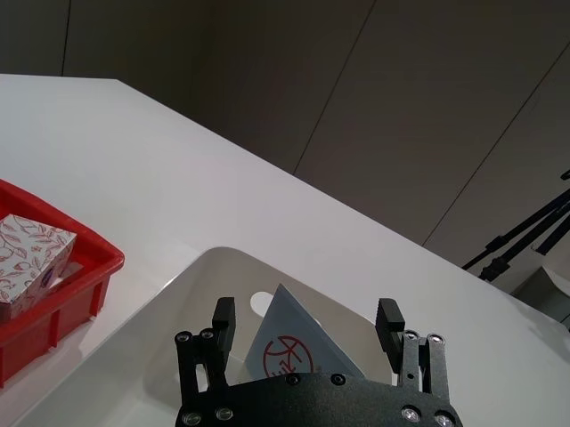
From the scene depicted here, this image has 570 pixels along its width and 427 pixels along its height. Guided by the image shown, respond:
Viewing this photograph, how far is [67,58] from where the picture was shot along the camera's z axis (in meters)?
1.535

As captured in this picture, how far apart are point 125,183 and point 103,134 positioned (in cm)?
18.7

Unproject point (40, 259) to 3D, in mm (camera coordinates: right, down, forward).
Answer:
(-208, 39, 296)

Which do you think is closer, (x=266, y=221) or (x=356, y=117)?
(x=266, y=221)

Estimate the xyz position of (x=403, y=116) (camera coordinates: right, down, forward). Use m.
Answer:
(0.706, -0.583, 2.074)

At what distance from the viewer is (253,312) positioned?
36.1 cm

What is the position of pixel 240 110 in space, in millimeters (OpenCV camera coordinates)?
(-306, -721, 2440)

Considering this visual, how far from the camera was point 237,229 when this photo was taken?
60.7 centimetres

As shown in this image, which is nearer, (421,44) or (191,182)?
(191,182)

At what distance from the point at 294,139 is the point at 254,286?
209.4 cm

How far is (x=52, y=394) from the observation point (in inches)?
7.09

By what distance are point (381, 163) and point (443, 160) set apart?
0.355 metres

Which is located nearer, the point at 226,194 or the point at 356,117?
the point at 226,194

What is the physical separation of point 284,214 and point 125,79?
5.299ft

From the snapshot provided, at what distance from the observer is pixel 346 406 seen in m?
0.108

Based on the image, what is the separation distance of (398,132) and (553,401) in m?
1.768

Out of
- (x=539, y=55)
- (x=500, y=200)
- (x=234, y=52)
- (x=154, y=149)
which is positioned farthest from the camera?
(x=234, y=52)

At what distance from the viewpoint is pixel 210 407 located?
110mm

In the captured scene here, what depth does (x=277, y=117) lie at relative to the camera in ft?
7.748

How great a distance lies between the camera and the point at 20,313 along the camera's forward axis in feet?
0.901

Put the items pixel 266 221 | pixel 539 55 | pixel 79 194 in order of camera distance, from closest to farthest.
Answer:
1. pixel 79 194
2. pixel 266 221
3. pixel 539 55

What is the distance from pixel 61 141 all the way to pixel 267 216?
393 millimetres

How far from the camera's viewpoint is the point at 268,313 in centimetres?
23.4
